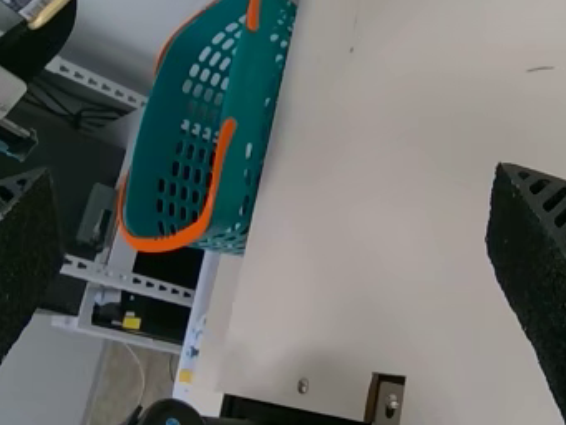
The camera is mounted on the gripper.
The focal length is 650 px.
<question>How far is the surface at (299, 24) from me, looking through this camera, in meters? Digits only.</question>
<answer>0.83</answer>
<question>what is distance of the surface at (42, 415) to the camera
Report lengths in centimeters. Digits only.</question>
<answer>272</answer>
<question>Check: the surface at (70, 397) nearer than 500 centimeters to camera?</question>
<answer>Yep</answer>
